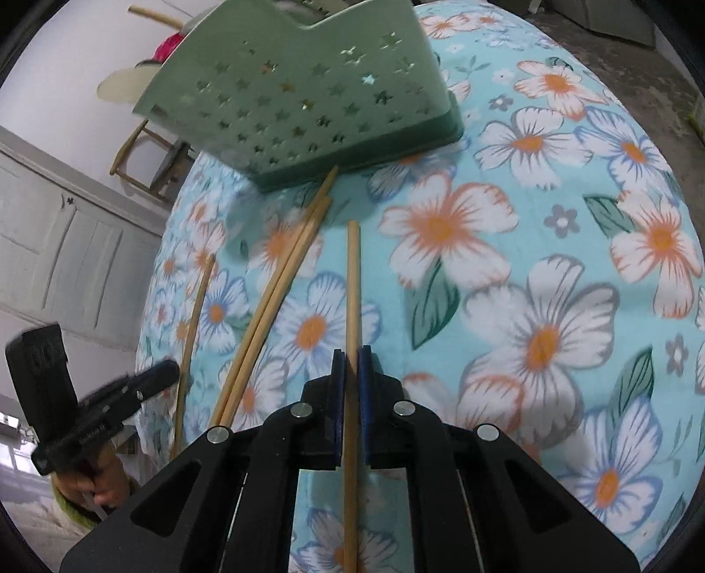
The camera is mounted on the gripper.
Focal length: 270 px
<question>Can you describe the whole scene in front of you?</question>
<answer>I see a table covered with a light blue cloth printed with big white and orange flowers, with several thin wooden sticks and a green container with star-shaped holes on it. My black gripper is at the bottom, and a hand holding another black gripper is at the left. A wooden chair and a pale door are in the background.</answer>
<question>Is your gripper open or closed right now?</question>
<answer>Nearly closed, around a stick</answer>
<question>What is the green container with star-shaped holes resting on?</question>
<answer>The floral cloth on the table</answer>
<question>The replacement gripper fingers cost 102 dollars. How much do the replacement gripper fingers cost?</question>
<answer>The replacement gripper fingers cost 102 dollars.</answer>
<question>What's the distance from my viewpoint to the spot at 141,149?</question>
<answer>Looks like 108.6 cm.</answer>
<question>How far away from the viewer does the blue floral cloth at 528,308 sit?</question>
<answer>About 9.1 cm.</answer>
